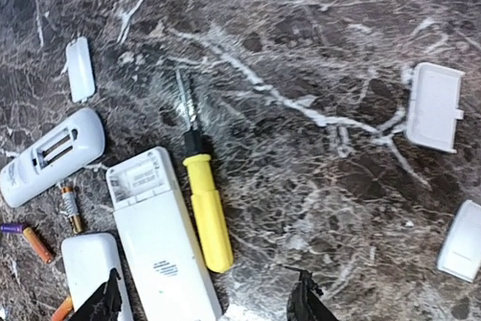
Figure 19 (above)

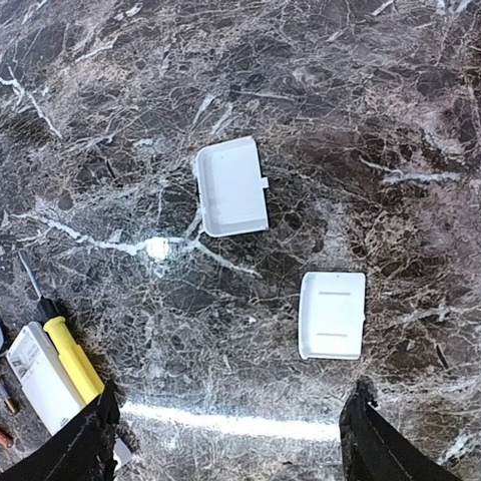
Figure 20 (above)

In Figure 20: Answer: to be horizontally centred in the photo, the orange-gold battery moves right.
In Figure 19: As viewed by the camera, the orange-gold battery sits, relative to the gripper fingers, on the left.
